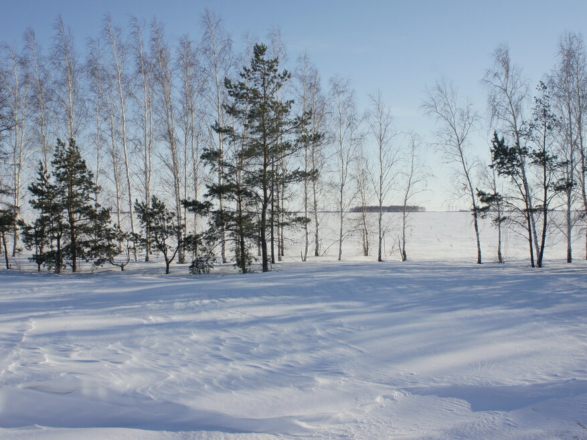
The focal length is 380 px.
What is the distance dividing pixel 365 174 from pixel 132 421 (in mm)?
25652

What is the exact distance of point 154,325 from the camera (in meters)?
7.50

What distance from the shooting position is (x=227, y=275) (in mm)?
15803

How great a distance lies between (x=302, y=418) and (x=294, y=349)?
231cm

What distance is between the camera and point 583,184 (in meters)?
21.2

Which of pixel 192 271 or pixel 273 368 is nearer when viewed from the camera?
pixel 273 368

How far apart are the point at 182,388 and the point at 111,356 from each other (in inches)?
66.3

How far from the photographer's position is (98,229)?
59.1ft

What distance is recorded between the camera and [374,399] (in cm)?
453

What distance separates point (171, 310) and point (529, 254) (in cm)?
3006

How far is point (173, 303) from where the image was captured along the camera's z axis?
31.2ft

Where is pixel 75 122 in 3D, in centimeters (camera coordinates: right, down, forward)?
(-1295, -579, 2223)

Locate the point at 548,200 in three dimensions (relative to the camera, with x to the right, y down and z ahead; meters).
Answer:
(12.99, -0.97, 19.36)

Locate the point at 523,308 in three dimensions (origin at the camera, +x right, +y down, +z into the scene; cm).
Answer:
(534, 207, 884)

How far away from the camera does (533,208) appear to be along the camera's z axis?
62.8ft

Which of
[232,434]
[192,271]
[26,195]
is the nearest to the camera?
[232,434]

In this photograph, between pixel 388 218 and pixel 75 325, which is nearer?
pixel 75 325

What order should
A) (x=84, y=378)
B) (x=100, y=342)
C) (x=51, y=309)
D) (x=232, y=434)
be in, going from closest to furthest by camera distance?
(x=232, y=434)
(x=84, y=378)
(x=100, y=342)
(x=51, y=309)

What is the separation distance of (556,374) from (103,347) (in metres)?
6.75

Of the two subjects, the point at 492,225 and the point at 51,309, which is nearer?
the point at 51,309

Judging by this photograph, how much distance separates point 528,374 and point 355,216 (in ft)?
98.1

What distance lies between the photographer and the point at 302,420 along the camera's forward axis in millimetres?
3966

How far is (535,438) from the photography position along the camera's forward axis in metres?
3.59
